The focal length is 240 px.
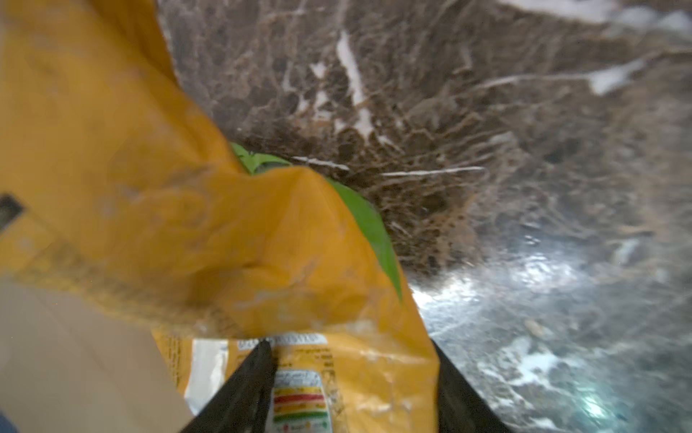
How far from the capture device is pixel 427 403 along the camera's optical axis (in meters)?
0.071

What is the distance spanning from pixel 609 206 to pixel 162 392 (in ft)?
0.752

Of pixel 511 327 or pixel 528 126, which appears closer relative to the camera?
pixel 528 126

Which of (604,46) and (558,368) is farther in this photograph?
(558,368)

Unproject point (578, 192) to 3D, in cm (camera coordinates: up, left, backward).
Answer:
(0.7, -8.3, -8.6)

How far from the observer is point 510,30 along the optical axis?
0.258 ft

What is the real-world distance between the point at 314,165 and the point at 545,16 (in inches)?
3.80

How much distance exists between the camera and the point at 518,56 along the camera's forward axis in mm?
80

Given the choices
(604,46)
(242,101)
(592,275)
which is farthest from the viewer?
(242,101)

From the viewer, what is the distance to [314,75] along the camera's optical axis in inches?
4.21

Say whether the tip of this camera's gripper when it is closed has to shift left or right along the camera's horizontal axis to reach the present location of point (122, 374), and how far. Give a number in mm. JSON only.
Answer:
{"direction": "left", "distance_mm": 118}

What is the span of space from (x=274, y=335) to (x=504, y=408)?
0.430 ft

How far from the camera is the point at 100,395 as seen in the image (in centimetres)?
12.0

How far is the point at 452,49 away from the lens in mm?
86

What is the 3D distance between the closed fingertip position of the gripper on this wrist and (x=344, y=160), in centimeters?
7.7

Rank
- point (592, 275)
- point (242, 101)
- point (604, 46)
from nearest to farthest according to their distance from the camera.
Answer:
point (604, 46)
point (592, 275)
point (242, 101)

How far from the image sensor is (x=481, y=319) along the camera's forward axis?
0.379 feet

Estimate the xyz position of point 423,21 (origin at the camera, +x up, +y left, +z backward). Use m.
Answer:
(0.064, -0.028, -0.086)

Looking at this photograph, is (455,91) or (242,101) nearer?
(455,91)

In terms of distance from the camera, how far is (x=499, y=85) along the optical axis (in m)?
0.084

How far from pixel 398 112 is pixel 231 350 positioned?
107mm

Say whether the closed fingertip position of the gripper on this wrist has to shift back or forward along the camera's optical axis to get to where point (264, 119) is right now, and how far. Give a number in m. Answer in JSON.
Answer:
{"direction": "forward", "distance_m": 0.029}

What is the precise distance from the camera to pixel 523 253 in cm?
9.9

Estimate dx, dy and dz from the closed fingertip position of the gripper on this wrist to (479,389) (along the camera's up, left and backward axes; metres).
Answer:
(-0.037, -0.072, -0.035)

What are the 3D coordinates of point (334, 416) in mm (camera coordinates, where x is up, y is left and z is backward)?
(-60, 4, -77)

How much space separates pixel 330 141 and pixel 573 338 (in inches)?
5.23

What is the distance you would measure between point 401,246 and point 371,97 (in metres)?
0.065
